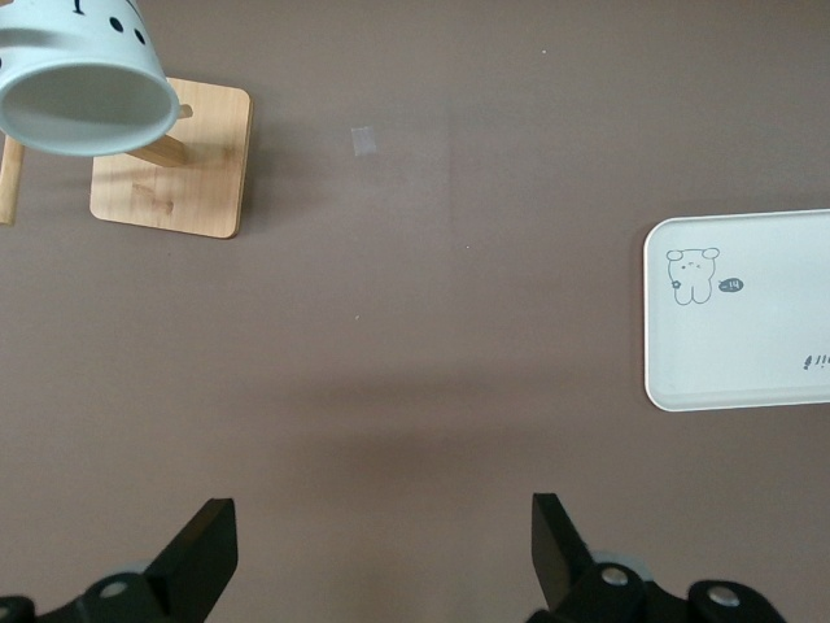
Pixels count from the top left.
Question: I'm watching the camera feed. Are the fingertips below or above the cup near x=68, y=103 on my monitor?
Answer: Below.

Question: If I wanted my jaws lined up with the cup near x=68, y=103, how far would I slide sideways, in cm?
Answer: Left by 21.6 centimeters.

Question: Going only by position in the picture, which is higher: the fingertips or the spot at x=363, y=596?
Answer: The fingertips.

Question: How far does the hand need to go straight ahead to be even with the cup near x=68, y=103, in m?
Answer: 0.174 meters.

